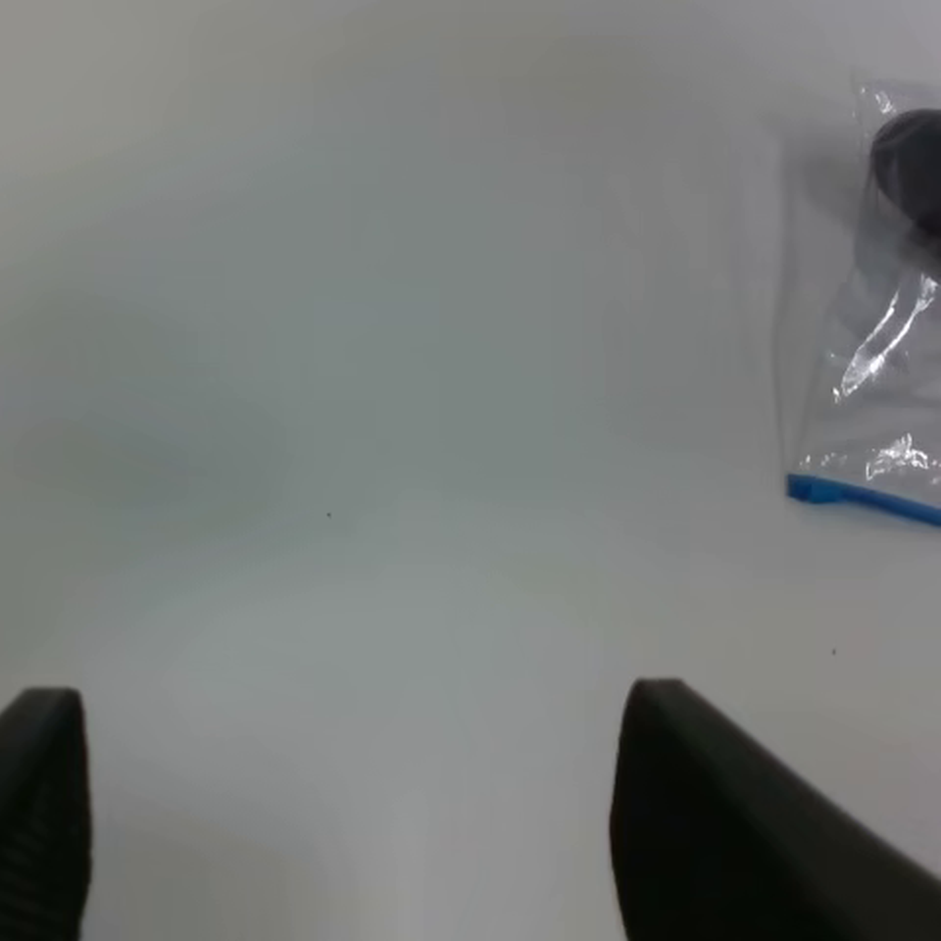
Prompt: Is the blue strip at (804, 489) on the left or right of the gripper as seen in the photo? Format: JSON
Response: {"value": "right"}

Prompt: Robot self-check: advance 60 centimeters in gripper direction; still short of the blue strip at (804, 489)? Format: JSON
Response: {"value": false}

